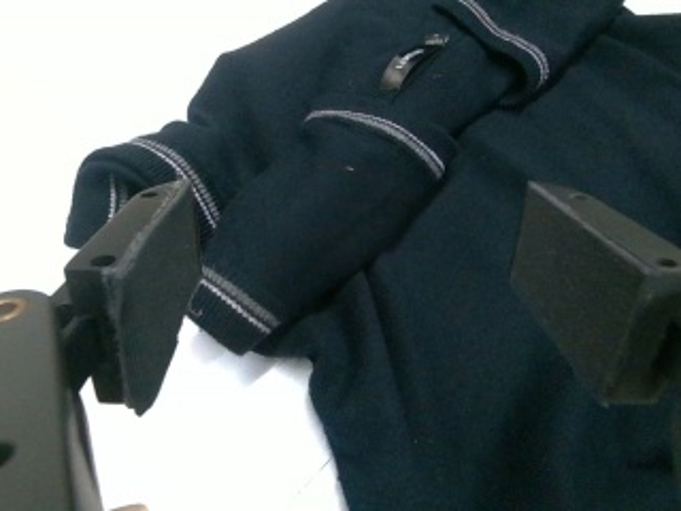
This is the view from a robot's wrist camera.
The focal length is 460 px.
Question: Find the distance between the striped sleeve cuff at (233, 305) and the camera. (Unit: inches) No need to be exact.
Answer: 7 in

Question: Work out how far the striped sleeve cuff at (233, 305) is from point (113, 335). (Unit: inches) No need to be exact.
Answer: 4 in

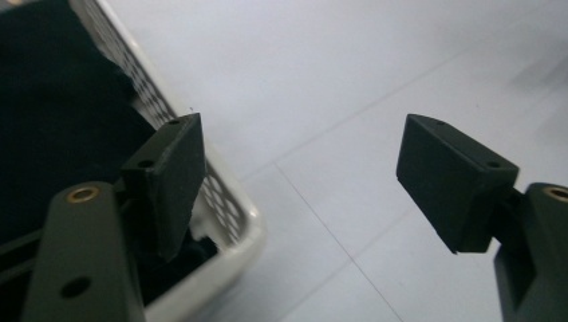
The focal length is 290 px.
Question: Find the distance between the cloth at (52, 101) and the camera. (Unit: inches) No need to be exact.
Answer: 8 in

Question: Work out how far the cloth at (52, 101) is from point (68, 46). (Unit: inches) No need to be exact.
Answer: 2 in

